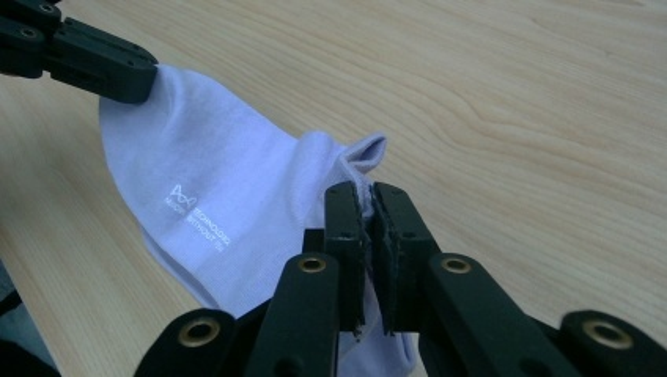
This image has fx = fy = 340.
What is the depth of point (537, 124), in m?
0.200
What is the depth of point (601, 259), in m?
0.154
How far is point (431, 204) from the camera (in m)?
0.181
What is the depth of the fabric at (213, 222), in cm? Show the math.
Real size ≈ 9.7 cm
Opposite edges: (191, 291), (252, 109)
Size in pixels = √((252 - 191)² + (291 - 109)²) = 192 px
Depth = focal length × real size / size in pixels = 340 × 9.7 / 192 = 17.2 cm
